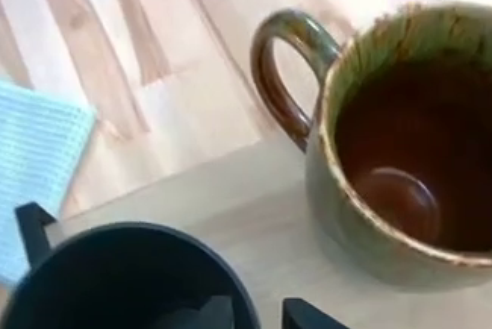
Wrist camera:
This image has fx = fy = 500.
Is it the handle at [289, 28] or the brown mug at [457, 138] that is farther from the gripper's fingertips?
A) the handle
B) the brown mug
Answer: B) the brown mug
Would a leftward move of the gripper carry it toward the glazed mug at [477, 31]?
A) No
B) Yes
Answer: A) No
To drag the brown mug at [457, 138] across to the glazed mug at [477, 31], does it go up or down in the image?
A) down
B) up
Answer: B) up
